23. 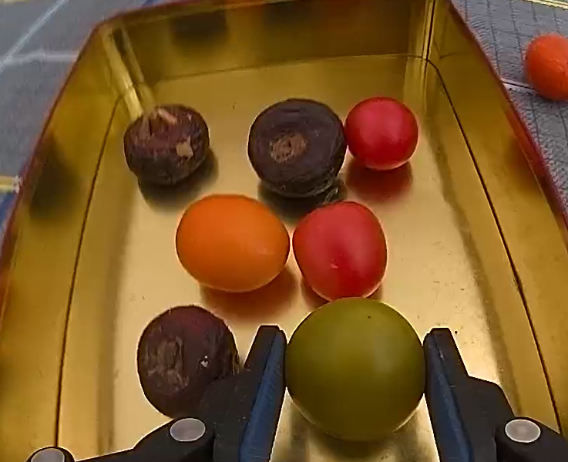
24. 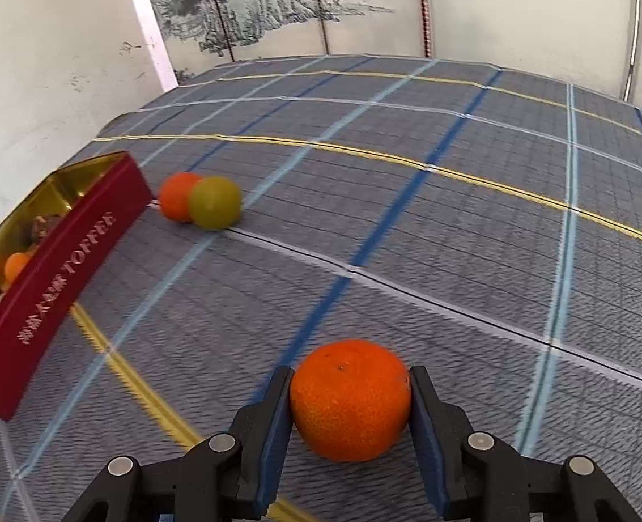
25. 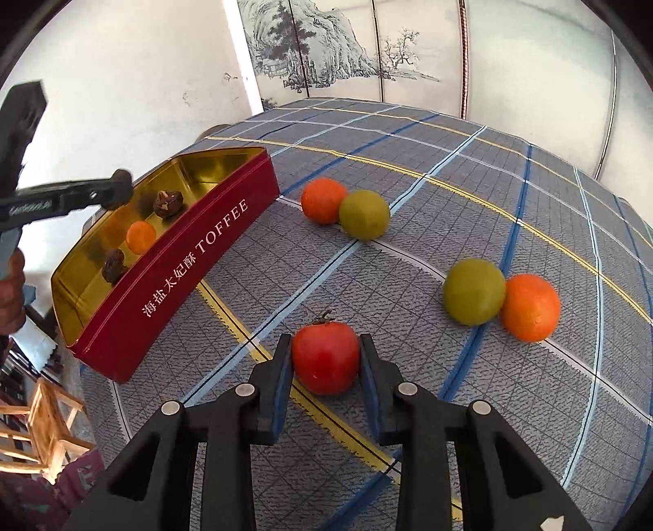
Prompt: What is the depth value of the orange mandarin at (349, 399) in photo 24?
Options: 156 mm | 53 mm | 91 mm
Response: 91 mm

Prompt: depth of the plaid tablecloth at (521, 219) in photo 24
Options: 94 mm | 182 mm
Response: 182 mm

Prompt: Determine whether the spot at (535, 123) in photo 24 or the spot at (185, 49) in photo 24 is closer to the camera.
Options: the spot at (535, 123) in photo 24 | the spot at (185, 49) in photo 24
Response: the spot at (535, 123) in photo 24

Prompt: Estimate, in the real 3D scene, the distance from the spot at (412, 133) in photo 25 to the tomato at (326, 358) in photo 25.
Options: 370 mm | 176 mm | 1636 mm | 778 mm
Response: 370 mm

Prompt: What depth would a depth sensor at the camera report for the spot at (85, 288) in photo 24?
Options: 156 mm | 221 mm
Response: 221 mm

